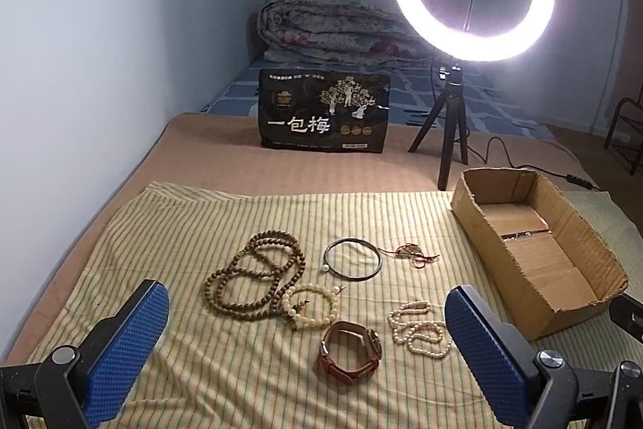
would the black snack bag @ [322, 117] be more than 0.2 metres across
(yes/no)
No.
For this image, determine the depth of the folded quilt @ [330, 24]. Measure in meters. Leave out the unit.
1.144
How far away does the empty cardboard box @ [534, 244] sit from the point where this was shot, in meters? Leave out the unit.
0.398
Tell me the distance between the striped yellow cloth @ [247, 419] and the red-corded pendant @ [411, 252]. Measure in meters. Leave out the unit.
0.270
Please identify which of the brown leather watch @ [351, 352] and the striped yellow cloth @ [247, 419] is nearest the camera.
striped yellow cloth
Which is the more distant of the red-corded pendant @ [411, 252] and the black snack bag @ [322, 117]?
black snack bag
